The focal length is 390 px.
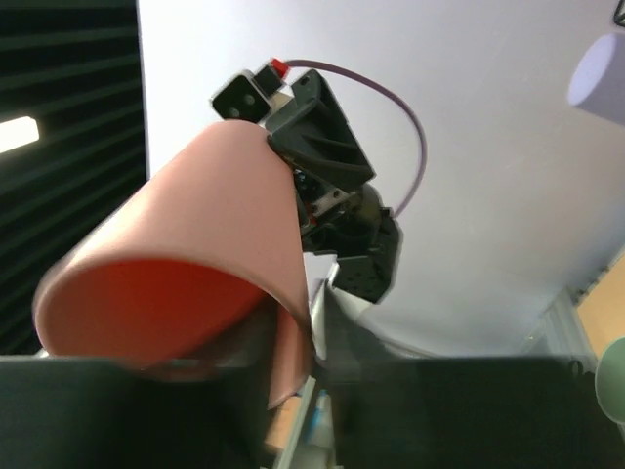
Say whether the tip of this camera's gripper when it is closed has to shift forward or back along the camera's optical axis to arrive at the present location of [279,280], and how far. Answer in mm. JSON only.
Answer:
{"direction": "back", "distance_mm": 38}

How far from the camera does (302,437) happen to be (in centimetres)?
212.6

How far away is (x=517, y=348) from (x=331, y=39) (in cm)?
74.0

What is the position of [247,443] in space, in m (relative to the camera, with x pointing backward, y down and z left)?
(-0.066, 0.035, 0.012)

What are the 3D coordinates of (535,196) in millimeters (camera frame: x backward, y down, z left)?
(-653, -69, -377)

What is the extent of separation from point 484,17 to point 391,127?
203mm

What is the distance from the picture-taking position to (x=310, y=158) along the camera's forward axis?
207 mm

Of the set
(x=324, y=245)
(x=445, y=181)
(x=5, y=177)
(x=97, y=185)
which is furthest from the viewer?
(x=97, y=185)

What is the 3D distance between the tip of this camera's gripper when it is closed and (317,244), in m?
0.245

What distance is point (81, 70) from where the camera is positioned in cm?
206.2

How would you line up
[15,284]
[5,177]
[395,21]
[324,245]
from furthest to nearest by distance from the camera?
[15,284], [5,177], [395,21], [324,245]

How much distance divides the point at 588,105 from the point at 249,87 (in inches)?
11.46

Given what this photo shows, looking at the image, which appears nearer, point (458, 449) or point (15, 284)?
point (458, 449)

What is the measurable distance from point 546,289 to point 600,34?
0.449m

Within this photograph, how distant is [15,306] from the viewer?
2.087m

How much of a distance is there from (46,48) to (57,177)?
2.109 feet

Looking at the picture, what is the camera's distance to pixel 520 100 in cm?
57.6

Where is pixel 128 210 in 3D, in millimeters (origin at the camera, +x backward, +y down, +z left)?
(-113, -8, 55)

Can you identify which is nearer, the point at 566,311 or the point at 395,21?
the point at 395,21

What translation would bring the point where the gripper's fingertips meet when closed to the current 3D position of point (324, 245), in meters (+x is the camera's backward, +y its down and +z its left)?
(-0.244, -0.011, -0.015)

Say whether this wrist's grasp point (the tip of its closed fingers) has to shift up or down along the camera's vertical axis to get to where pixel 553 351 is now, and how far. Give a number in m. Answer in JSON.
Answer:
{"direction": "down", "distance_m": 0.192}

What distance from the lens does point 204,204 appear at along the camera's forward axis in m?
0.122

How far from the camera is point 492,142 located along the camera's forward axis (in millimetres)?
623

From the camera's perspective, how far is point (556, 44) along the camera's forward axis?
0.526m

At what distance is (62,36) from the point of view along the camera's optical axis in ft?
6.209

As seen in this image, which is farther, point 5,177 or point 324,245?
point 5,177

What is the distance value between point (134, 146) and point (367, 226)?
2704 millimetres
